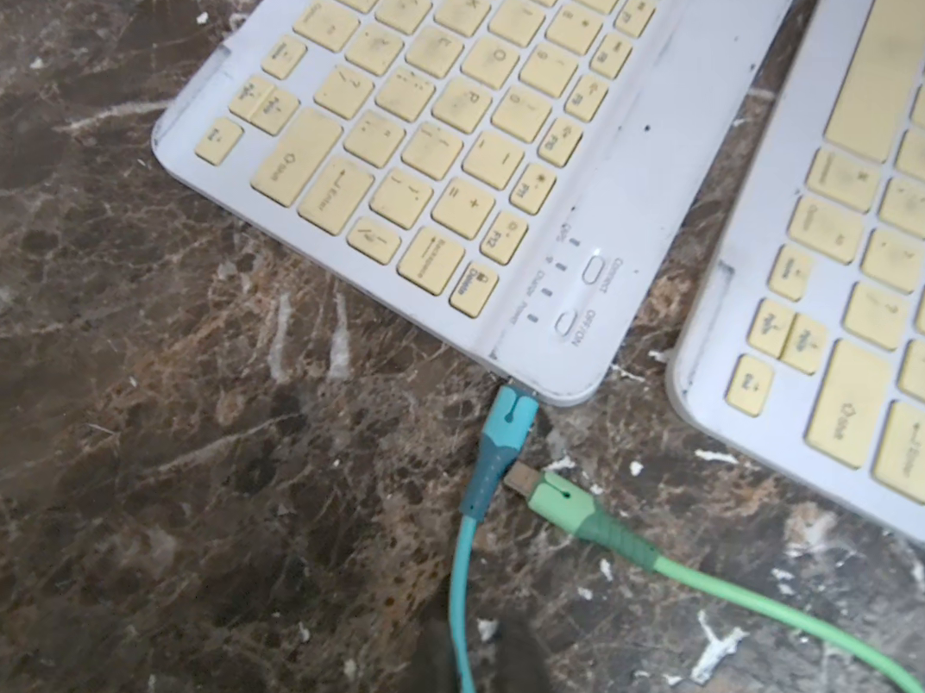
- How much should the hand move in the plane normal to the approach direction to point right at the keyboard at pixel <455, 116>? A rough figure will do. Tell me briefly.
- Shift 1 centimetre to the left and 6 centimetres up.
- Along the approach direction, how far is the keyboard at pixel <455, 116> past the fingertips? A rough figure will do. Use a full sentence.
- For the fingertips to be even with the keyboard at pixel <455, 116>, the arm must advance 12 centimetres.
